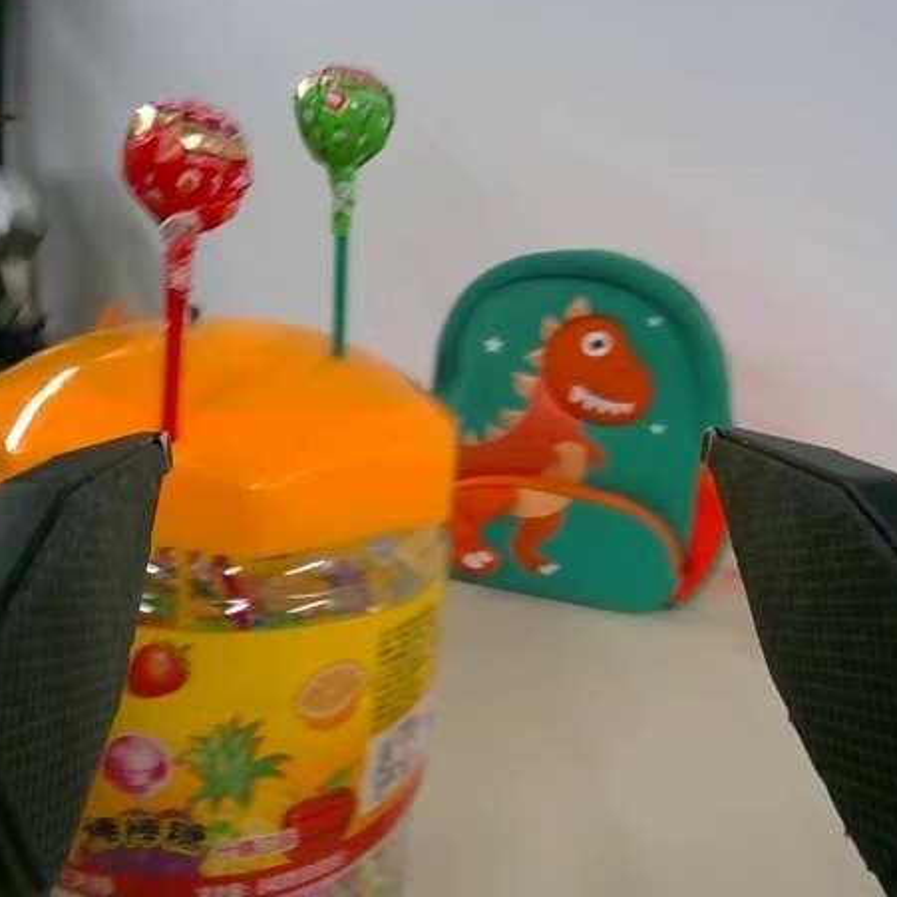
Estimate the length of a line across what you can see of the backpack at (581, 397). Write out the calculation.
True size ≈ 26.1 cm
Edges: (581, 251), (581, 603)
Apparent size = 603 − 251 = 352 px
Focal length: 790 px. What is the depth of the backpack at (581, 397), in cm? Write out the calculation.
Distance from the camera = focal length × true size ÷ apparent size = 790 × 26.1 ÷ 352 = 58.6 cm
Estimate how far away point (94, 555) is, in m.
0.078
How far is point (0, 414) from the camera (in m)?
0.188
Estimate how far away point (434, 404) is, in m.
0.232
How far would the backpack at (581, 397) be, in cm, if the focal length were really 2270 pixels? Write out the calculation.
Distance from the camera = focal length × true size ÷ apparent size = 2270 × 26.1 ÷ 352 = 168.3 cm
